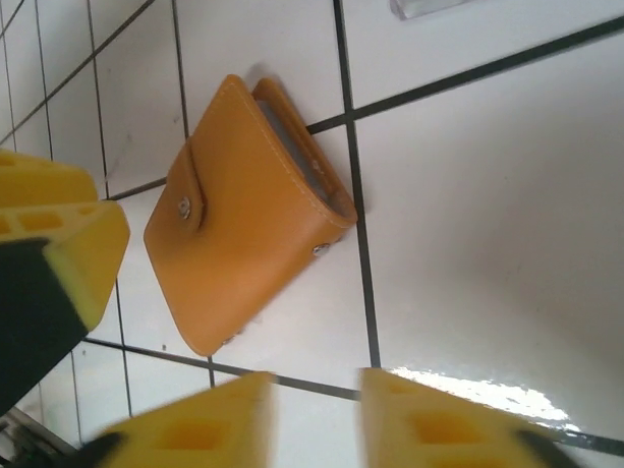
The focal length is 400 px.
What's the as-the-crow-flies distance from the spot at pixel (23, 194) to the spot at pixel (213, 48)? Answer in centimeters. 10.4 centimeters
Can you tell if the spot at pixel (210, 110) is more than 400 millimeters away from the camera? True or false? False
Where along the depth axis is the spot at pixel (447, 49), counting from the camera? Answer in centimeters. Its depth is about 11.8 centimeters.
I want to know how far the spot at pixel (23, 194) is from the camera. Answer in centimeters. 14.0 centimeters, roughly.
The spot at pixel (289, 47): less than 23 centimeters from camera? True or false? True
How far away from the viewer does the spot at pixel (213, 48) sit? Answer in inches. The spot at pixel (213, 48) sits about 7.4 inches away.
